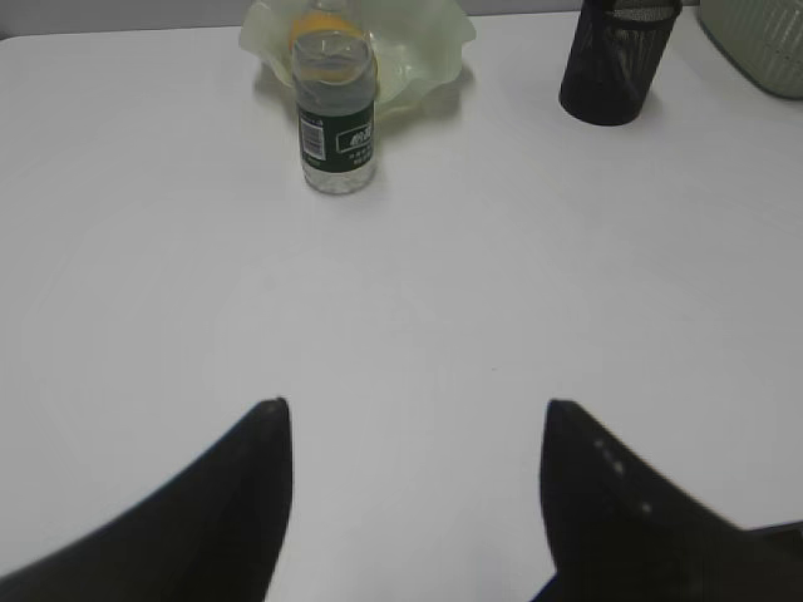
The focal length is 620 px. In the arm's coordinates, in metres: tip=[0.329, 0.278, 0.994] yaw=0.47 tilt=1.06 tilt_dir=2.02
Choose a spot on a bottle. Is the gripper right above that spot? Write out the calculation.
Bottle: at (333, 55)
Where the gripper would land: below the image
Gap right in the image ≈ -0.048 m
Gap up in the image ≈ 0.338 m
Image right, in the arm's axes = (cos(yaw), sin(yaw)) = (cos(0.47), sin(0.47)) = (0.892, 0.453)
Image up, in the arm's axes = (-sin(yaw), cos(yaw)) = (-0.453, 0.892)
Move = gap right × image right + gap up × image up = -0.048 × (0.892, 0.453) + 0.338 × (-0.453, 0.892) = (-0.196, 0.280) m
Target = tip + move = (0.329, 0.278) + (-0.196, 0.280) = (0.133, 0.558) m
Length of the move = √((-0.196)² + 0.280²) = 0.342 m
Lined up (within 0.02 m)? 0.342 ≥ 0.02, so no
